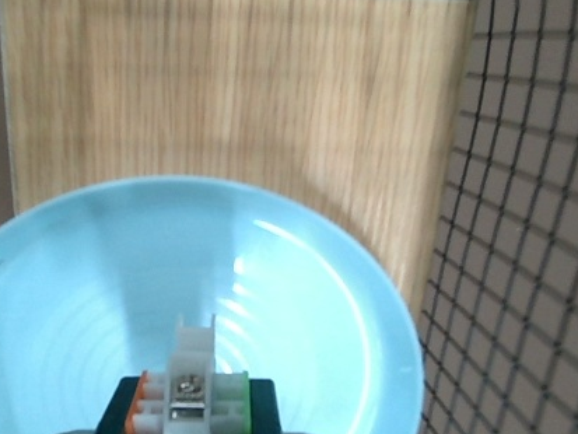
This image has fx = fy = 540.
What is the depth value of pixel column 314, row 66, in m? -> Around 0.181 metres.
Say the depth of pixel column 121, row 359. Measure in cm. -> Around 19.5 centimetres.
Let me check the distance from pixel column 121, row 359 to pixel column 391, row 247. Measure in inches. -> Around 4.3 inches.
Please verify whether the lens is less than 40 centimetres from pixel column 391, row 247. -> Yes.
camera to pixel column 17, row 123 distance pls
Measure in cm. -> Around 16.8 centimetres.
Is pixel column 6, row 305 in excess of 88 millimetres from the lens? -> Yes.
